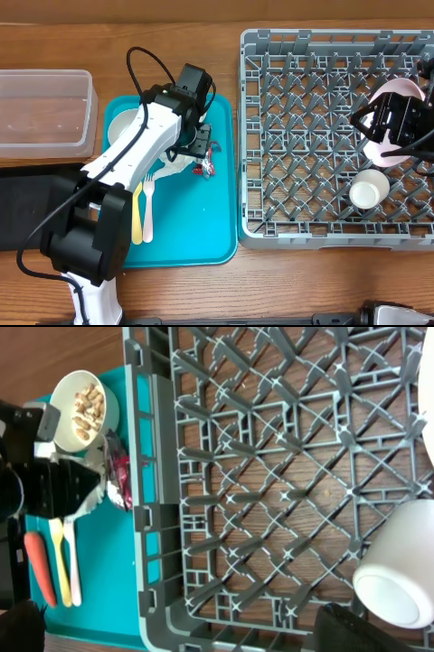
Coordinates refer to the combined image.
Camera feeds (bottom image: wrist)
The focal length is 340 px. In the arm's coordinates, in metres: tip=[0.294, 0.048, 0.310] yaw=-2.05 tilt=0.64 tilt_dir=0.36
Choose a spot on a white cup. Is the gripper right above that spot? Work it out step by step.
White cup: at (421, 561)
Spot straight below the gripper: (318, 524)
Error right in the image ≈ 0.080 m
Error up in the image ≈ -0.013 m
Image right, in the arm's axes = (cos(yaw), sin(yaw)) = (cos(-2.05), sin(-2.05)) = (-0.461, -0.887)
Image up, in the arm's axes = (-sin(yaw), cos(yaw)) = (0.887, -0.461)
Move = error right × image right + error up × image up = 0.080 × (-0.461, -0.887) + (-0.013) × (0.887, -0.461) = (-0.048, -0.065) m
Goal = tip + move = (0.294, 0.048) + (-0.048, -0.065) = (0.246, -0.017) m
Length of the move = √((-0.048)² + (-0.065)²) = 0.081 m
Lined up (within 0.02 m)? 0.081 ≥ 0.02, so no
